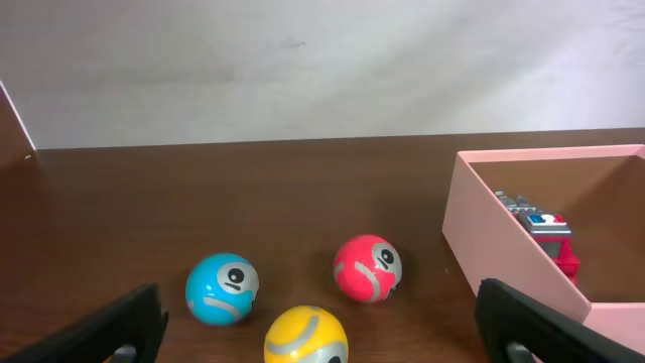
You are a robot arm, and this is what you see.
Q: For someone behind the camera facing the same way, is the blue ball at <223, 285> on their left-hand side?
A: yes
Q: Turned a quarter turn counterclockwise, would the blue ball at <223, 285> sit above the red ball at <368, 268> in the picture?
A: no
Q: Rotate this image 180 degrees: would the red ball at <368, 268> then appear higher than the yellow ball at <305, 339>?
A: no
